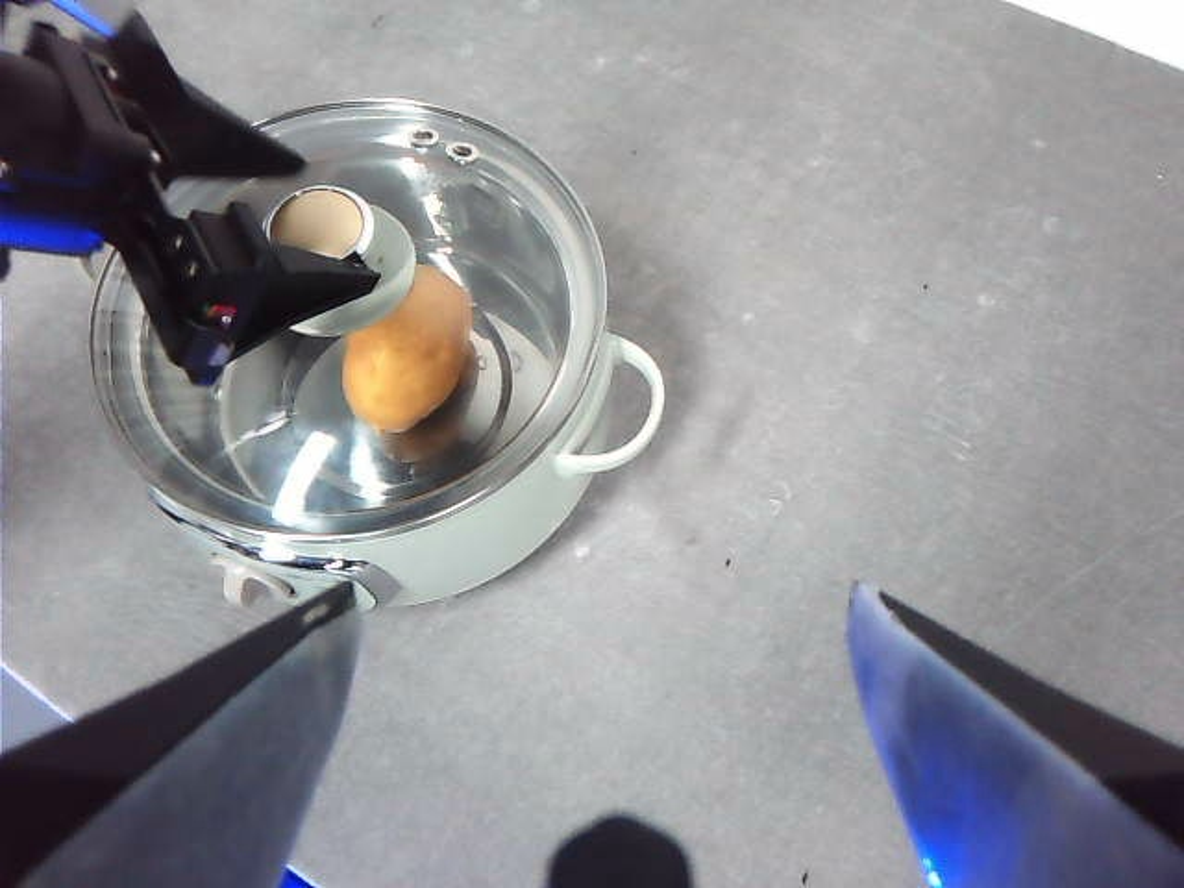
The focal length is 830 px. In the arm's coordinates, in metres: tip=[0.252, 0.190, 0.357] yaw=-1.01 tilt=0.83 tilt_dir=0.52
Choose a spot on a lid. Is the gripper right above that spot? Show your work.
Lid: at (265, 448)
Where the gripper would land: (569, 779)
Gap right in the picture: about -0.171 m
Gap up in the picture: about 0.163 m
Picture right, in the arm's axes = (cos(yaw), sin(yaw)) = (cos(-1.01), sin(-1.01)) = (0.532, -0.847)
Picture up, in the arm's axes = (-sin(yaw), cos(yaw)) = (0.847, 0.532)
Move = gap right * picture right + gap up * picture up = -0.171 * (0.532, -0.847) + 0.163 * (0.847, 0.532) = (0.047, 0.232) m
New position = tip + move = (0.252, 0.190) + (0.047, 0.232) = (0.299, 0.422) m
Distance to move = sqrt(0.047^2 + 0.232^2) = 0.237 m
Lined up (within 0.02 m)? 0.237 >= 0.02, so no
